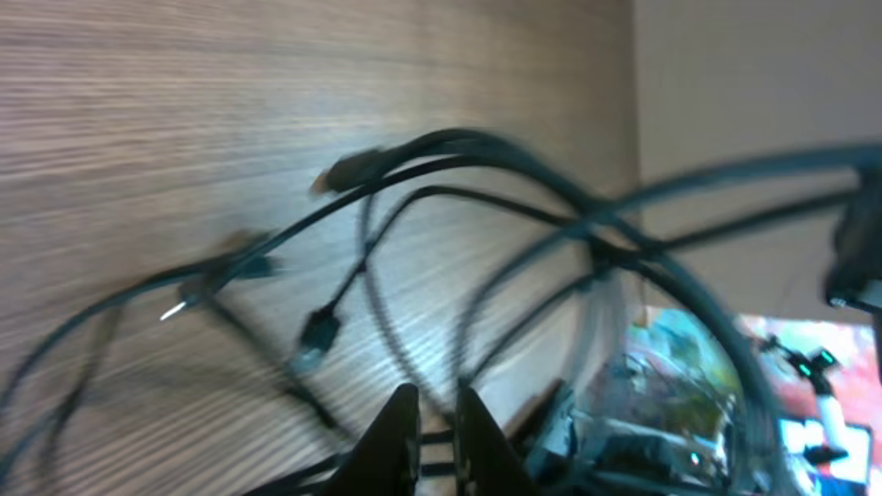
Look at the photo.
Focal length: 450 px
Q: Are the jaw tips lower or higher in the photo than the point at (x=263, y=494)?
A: higher
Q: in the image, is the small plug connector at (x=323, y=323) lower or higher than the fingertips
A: higher
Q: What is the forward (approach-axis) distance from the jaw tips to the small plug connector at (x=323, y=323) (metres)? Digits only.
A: 0.176
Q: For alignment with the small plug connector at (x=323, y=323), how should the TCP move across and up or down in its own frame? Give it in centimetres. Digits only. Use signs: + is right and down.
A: -7.9, 10.4
